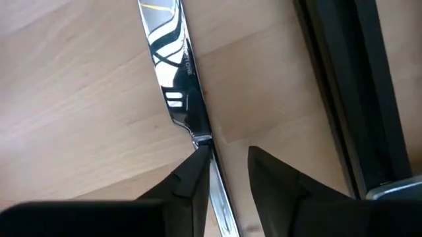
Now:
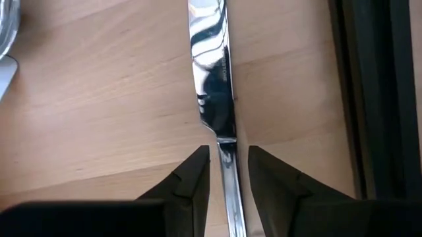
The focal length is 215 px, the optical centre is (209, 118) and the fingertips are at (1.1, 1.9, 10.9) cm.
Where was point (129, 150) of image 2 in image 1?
[103, 164]
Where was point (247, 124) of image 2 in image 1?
[220, 118]
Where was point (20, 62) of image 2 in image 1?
out of view
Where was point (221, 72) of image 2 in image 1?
[185, 66]
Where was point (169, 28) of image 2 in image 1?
[119, 28]
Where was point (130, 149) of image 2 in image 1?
[104, 163]
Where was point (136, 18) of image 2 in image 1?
[81, 21]
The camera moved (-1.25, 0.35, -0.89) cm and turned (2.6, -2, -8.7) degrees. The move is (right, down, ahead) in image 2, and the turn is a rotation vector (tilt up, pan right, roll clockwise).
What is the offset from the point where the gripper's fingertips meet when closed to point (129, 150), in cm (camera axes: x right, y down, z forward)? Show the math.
Match in image 1: (103, 164)
Lens distortion: small
Without the rotation = (103, 164) rotated by (-2.6, 2, 8.7) degrees = (105, 157)
Parallax in x = 105 - 129 = -24 px
Pixels from centre = 105 - 209 = -104 px
Depth = (focal length * move right - pixels from centre * move ahead) / parallax = (215 * (-1.25) - (-104) * (-0.89)) / (-24) = (-268.75 - 92.56) / (-24) = -361.31 / (-24) = 15.1 cm
Right of the camera = (x - centre x) * depth / focal length = (129 - 209) * 15.1 / 215 = -5.6 cm
Down from the camera = (y - centre y) * depth / focal length = (150 - 118) * 15.1 / 215 = 2.2 cm
From the fingertips = (right, down, depth) - fingertips = (-5.6, 2.2, 15.1) - (1.1, 1.9, 10.9) = (-6.7, 0.3, 4.2) cm
Would the fingertips close on that exact spot? no
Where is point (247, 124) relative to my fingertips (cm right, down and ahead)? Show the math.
Match in image 1: (220, 118)
Lens distortion: small
Without the rotation = (220, 118) rotated by (-2.6, 2, 8.7) degrees = (227, 130)
Parallax in x = 227 - 247 = -20 px
Pixels from centre = 227 - 209 = 18 px
Depth = (focal length * move right - pixels from centre * move ahead) / parallax = (215 * (-1.25) - 18 * (-0.89)) / (-20) = (-268.75 - (-16.02)) / (-20) = -252.73 / (-20) = 12.6 cm
Right of the camera = (x - centre x) * depth / focal length = (247 - 209) * 12.6 / 215 = 2.2 cm
Down from the camera = (y - centre y) * depth / focal length = (124 - 118) * 12.6 / 215 = 0.4 cm
From the fingertips = (right, down, depth) - fingertips = (2.2, 0.4, 12.6) - (1.1, 1.9, 10.9) = (1.1, -1.5, 1.7) cm
Would the fingertips close on that exact spot? no
